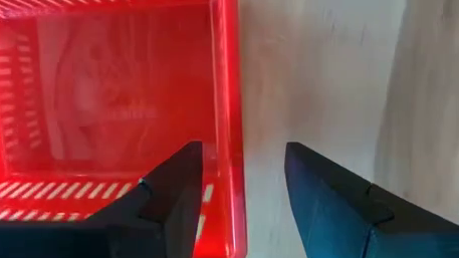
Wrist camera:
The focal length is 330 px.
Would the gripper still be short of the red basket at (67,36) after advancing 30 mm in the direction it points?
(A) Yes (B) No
A
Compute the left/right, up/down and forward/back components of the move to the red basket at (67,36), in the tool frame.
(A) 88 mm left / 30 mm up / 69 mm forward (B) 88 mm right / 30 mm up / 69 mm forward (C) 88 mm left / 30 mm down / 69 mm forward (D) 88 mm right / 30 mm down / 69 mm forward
A
